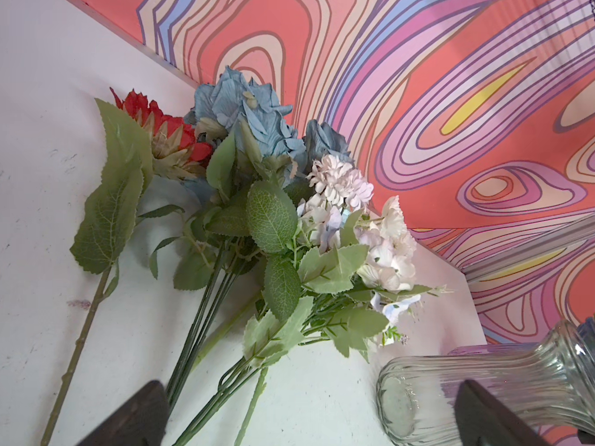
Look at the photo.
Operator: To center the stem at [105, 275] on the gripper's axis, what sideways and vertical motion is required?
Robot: left: 153 millimetres / down: 42 millimetres
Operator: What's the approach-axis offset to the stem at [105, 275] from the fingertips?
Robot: around 127 millimetres
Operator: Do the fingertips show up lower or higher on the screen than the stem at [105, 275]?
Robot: lower
